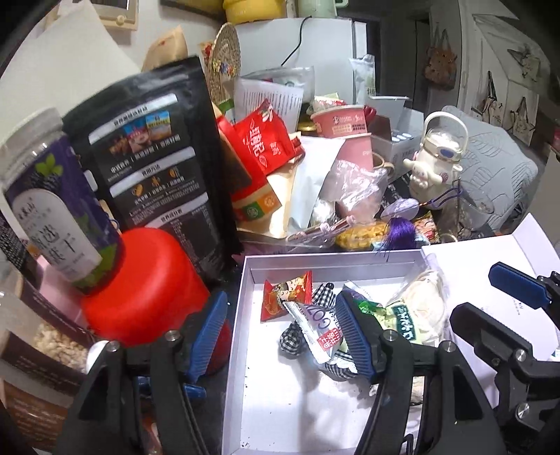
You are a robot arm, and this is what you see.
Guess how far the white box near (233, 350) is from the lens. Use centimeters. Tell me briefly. Maybe 17.3cm.
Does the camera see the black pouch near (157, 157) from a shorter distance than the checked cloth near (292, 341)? Yes.
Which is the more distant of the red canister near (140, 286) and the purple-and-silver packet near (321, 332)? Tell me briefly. My answer is the purple-and-silver packet.
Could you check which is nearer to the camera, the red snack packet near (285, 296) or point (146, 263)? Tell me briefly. That would be point (146, 263).
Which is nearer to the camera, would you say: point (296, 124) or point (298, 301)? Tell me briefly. Point (298, 301) is closer.
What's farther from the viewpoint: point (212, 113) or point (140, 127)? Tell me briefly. The more distant is point (212, 113).
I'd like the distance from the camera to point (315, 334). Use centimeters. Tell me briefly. It's roughly 17.2cm from the lens.
